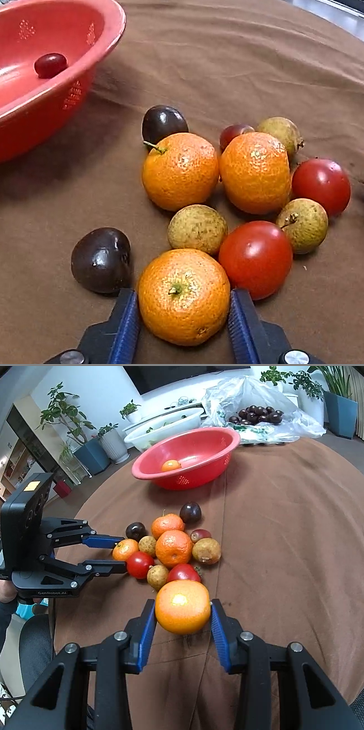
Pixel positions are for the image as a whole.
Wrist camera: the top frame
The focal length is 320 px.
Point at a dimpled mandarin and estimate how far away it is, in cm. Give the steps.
Pixel: (184, 296)
Edge pixels: (178, 248), (191, 347)
Apparent size = √((191 − 178)² + (347 − 248)²) = 100 px
Real size ≈ 3.8 cm
Depth = focal length × real size ÷ apparent size = 320 × 3.8 ÷ 100 = 12.2 cm
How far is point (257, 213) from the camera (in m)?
0.150
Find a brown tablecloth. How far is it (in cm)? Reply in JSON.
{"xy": [296, 40], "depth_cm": 27.3}
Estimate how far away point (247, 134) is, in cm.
14.8
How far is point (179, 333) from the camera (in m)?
0.110
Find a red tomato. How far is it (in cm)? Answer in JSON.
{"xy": [255, 259], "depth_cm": 12.2}
